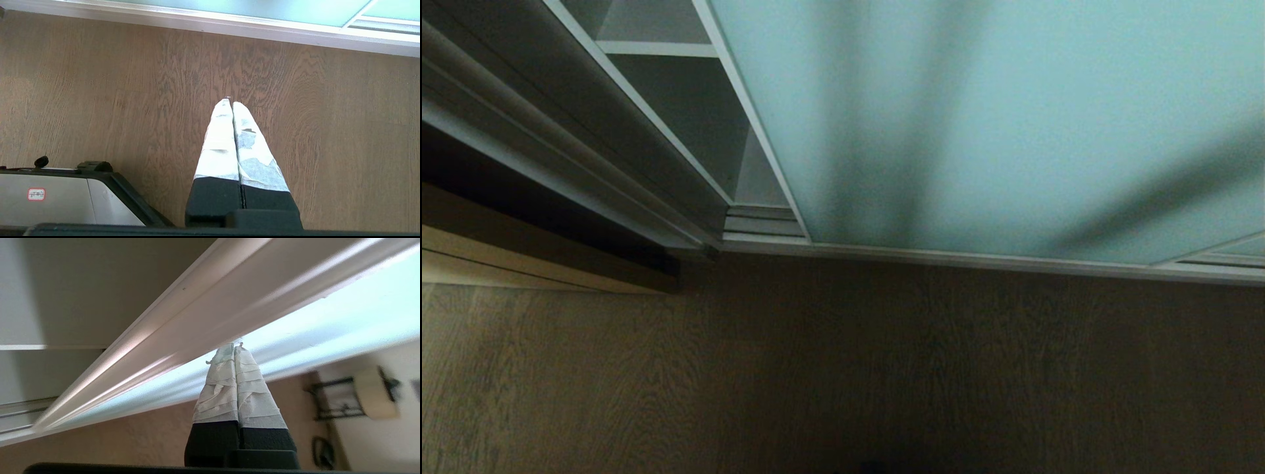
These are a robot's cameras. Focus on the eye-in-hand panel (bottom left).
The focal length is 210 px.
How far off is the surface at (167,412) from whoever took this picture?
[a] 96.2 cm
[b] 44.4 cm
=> [a] 96.2 cm
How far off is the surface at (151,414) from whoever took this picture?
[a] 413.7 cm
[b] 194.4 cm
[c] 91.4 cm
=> [c] 91.4 cm
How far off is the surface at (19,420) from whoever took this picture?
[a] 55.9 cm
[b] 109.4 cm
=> [a] 55.9 cm
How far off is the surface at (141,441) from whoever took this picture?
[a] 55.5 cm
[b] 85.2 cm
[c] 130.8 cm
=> [b] 85.2 cm
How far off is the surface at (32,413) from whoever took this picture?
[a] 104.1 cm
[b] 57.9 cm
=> [b] 57.9 cm
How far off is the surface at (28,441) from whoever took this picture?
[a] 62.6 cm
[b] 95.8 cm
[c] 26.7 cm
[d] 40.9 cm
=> [a] 62.6 cm
